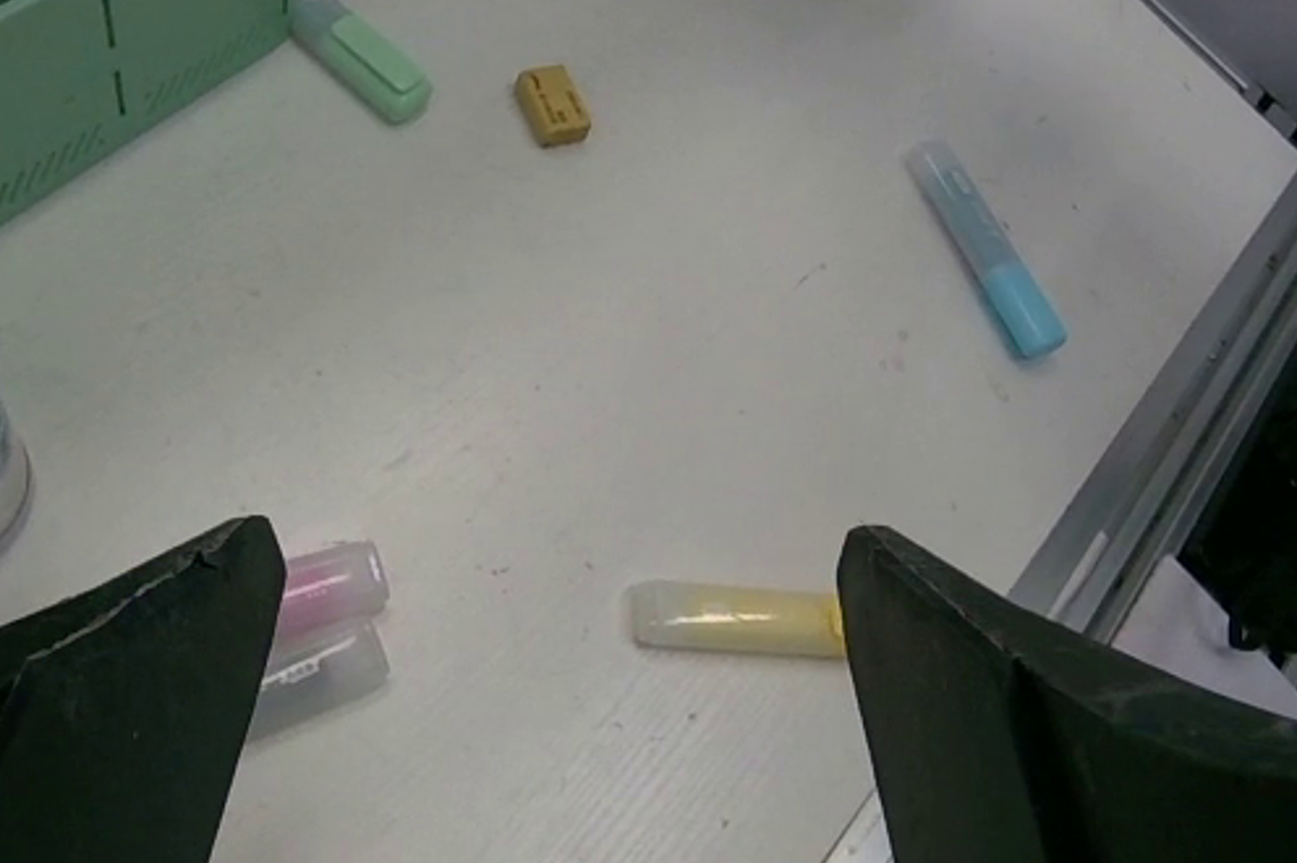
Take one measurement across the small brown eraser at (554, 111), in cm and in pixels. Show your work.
Physical span: about 3.6 cm
Edges: (536, 69), (569, 143)
Apparent span = sqrt((569 - 536)^2 + (143 - 69)^2) = 81 px
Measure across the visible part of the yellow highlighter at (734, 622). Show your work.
Physical span: about 2.3 cm
Edges: (733, 649), (737, 586)
Apparent span = sqrt((737 - 733)^2 + (649 - 586)^2) = 63 px
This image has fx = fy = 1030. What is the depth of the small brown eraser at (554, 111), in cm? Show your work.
Depth = focal length * physical span / apparent span = 1030 * 3.6 / 81 = 45.8 cm
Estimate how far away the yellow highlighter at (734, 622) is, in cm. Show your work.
Depth = focal length * physical span / apparent span = 1030 * 2.3 / 63 = 37.6 cm
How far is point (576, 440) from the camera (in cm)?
39.6
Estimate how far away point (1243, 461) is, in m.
0.492
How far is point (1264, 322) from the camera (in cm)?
54.7
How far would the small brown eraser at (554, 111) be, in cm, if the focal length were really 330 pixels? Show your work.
Depth = focal length * physical span / apparent span = 330 * 3.6 / 81 = 14.7 cm
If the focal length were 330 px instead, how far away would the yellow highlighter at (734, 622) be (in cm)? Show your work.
Depth = focal length * physical span / apparent span = 330 * 2.3 / 63 = 12.0 cm
